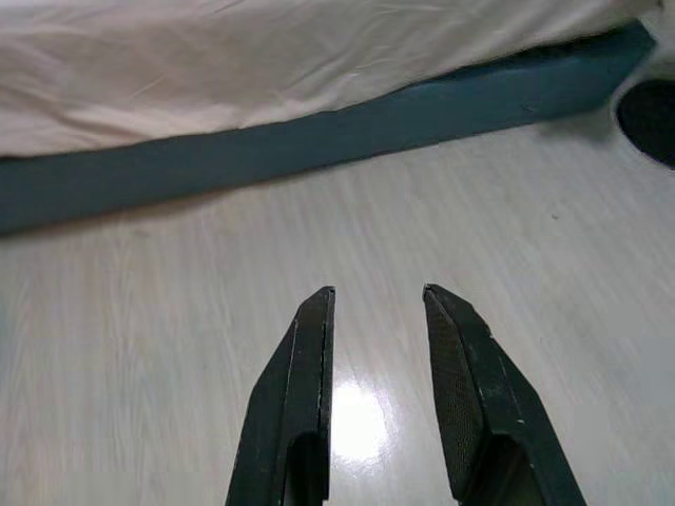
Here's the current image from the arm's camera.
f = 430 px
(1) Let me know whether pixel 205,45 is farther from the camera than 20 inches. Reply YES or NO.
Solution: YES
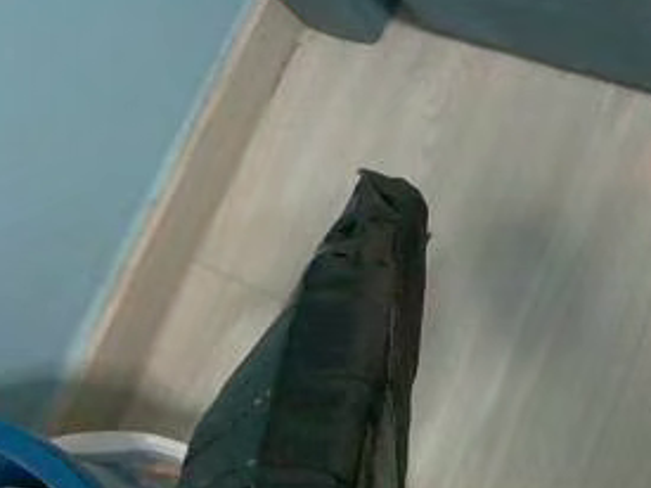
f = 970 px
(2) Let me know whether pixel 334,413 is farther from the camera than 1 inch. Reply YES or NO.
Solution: YES
